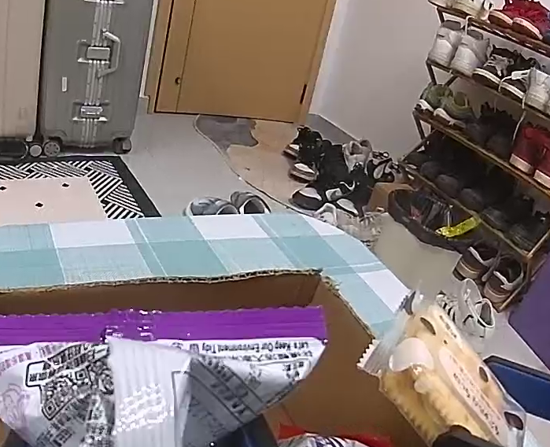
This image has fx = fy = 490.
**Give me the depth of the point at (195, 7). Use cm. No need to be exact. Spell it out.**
Two hundred eighty-two centimetres

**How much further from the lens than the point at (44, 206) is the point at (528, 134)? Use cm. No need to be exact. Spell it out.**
Thirty-seven centimetres

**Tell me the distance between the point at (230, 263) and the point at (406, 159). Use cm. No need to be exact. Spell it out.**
Two hundred thirteen centimetres

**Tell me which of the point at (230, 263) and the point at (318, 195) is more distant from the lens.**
The point at (318, 195)

